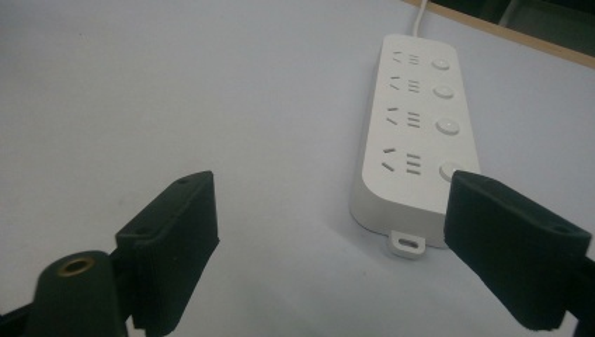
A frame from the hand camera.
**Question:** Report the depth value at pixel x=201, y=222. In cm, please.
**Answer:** Roughly 8.3 centimetres.

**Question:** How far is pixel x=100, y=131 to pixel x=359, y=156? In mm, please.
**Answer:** Around 182 millimetres.

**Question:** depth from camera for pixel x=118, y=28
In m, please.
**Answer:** Roughly 0.318 metres from the viewpoint.

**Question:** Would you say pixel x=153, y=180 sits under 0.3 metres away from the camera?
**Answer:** yes

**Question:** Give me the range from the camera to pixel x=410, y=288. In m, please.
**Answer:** About 0.157 metres.

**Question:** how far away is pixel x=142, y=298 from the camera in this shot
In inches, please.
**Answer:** 2.5 inches or so.

